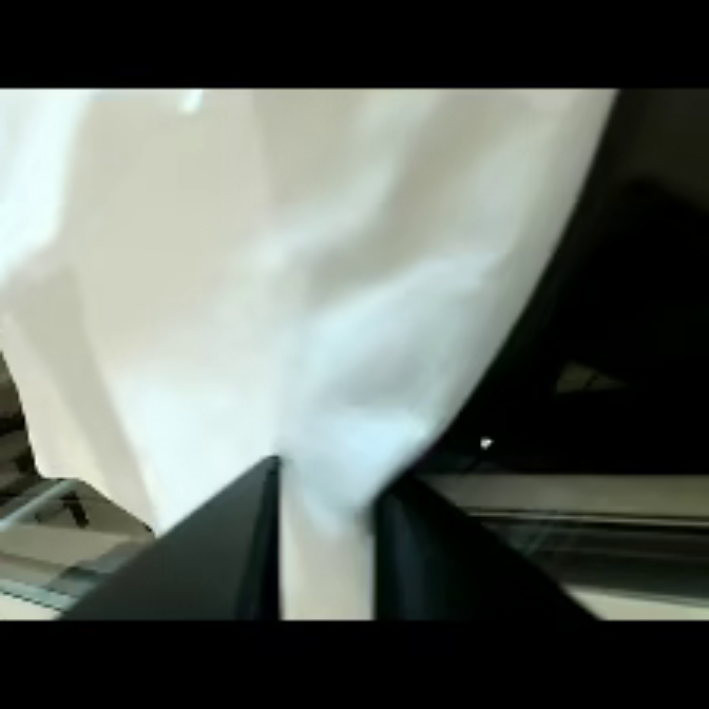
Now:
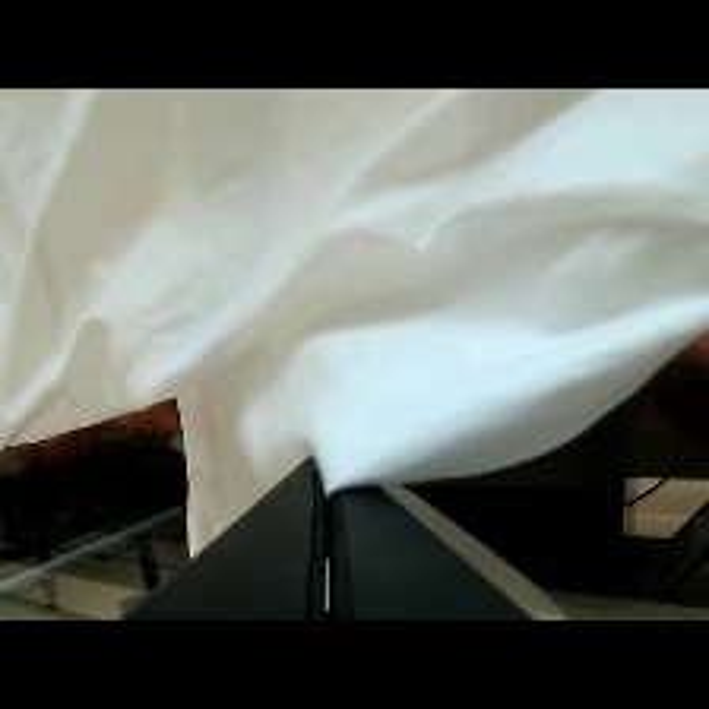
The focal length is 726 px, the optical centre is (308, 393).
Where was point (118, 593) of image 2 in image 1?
[56, 531]
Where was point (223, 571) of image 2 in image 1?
on the gripper
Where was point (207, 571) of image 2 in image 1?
on the gripper
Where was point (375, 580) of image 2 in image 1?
on the gripper
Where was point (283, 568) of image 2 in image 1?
on the gripper
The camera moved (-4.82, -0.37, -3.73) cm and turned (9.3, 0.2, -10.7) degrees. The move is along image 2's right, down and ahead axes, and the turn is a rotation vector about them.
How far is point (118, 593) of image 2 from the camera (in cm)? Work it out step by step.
In image 1: (56, 531)
Lens distortion: small
Without the rotation = (56, 531) rotated by (-9.3, -0.2, 10.7) degrees = (10, 605)
Shift in x = 10 − 118 = -108 px
Pixels from centre = 10 − 308 = -298 px
Depth = (focal length × move right − pixels from centre × move ahead) ÷ shift = (726 × (-4.82) − (-298) × (-3.73)) ÷ (-108) = (-3499.32 − 1111.54) ÷ (-108) = -4610.86 ÷ (-108) = 42.7 cm
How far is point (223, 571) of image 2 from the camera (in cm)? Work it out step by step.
In image 1: it moves with the camera, so can't triangulate
Depth by eye ≈ 10.9 cm
